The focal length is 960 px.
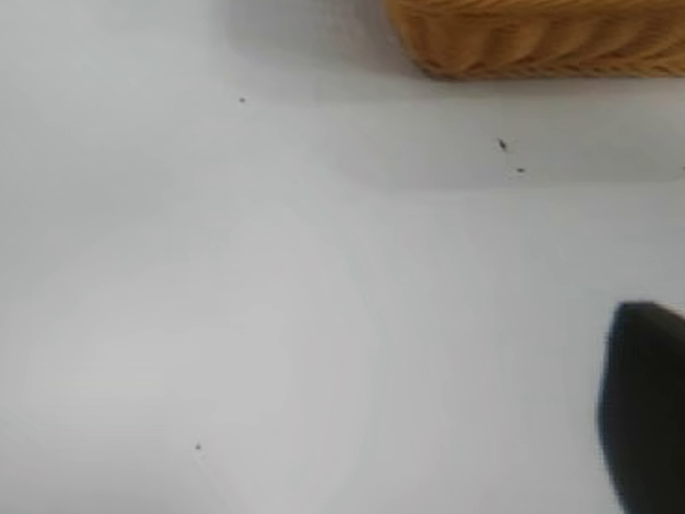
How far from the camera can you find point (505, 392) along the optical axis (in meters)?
0.389

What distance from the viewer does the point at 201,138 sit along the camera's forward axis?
448mm

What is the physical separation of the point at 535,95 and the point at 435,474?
20.3cm

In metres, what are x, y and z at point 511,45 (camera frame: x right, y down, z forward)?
(0.077, -0.097, 0.438)

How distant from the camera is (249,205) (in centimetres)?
42.9

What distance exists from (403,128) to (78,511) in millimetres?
225

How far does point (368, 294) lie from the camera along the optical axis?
0.408 metres

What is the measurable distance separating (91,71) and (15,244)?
10.6 centimetres

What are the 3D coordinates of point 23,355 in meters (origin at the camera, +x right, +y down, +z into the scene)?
(-0.127, 0.039, 0.382)

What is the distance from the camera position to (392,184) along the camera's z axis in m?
0.441

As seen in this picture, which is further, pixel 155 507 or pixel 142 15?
pixel 142 15

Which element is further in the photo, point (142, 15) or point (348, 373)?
point (142, 15)

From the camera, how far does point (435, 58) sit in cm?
45.2

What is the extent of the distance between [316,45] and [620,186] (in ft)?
0.542

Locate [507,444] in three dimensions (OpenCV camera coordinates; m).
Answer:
(0.063, 0.071, 0.378)

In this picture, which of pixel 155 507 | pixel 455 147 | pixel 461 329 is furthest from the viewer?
pixel 455 147

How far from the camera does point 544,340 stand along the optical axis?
40.3 centimetres

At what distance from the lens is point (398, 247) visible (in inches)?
16.61

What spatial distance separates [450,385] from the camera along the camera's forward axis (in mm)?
389

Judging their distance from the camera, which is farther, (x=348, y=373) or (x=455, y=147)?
(x=455, y=147)

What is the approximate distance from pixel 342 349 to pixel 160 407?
2.97 inches

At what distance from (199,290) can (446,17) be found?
6.15 inches

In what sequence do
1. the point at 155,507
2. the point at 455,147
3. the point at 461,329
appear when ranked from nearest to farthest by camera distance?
the point at 155,507 → the point at 461,329 → the point at 455,147
